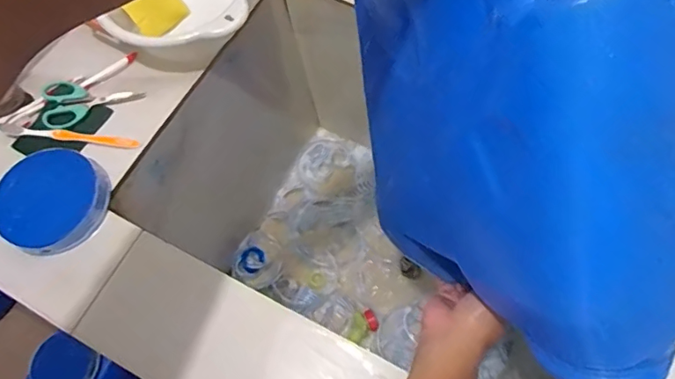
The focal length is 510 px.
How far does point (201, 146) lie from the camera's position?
745 mm

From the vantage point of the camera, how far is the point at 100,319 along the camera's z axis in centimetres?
56.7

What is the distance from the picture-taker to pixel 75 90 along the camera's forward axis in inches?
25.90

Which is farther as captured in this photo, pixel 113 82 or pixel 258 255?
pixel 258 255

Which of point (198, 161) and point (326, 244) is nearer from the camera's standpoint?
point (198, 161)

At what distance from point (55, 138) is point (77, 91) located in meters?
0.068

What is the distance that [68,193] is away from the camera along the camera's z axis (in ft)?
1.918

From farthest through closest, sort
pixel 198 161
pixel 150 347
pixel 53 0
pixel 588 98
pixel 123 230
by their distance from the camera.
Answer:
pixel 198 161 > pixel 123 230 > pixel 150 347 > pixel 588 98 > pixel 53 0

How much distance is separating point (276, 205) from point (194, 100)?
1.312 ft

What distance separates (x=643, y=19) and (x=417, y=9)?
16.8 centimetres

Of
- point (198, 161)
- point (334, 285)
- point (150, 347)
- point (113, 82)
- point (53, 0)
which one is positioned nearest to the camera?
point (53, 0)

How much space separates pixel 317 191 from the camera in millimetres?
1052

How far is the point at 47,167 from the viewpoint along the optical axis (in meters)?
0.591

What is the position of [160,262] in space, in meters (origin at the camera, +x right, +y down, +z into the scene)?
(-0.198, 0.080, 0.586)

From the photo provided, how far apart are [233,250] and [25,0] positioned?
799mm

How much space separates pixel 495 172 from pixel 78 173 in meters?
0.465

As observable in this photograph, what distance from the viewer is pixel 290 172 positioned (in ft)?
3.460

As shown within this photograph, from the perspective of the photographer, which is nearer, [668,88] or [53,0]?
[53,0]

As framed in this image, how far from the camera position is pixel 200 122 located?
714 millimetres

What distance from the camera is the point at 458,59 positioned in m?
0.385

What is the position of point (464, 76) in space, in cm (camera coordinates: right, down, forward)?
(9.9, -8.8, 38.6)

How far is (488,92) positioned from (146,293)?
1.387ft

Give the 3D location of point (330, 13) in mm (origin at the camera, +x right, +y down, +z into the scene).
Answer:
(-12, -299, 839)
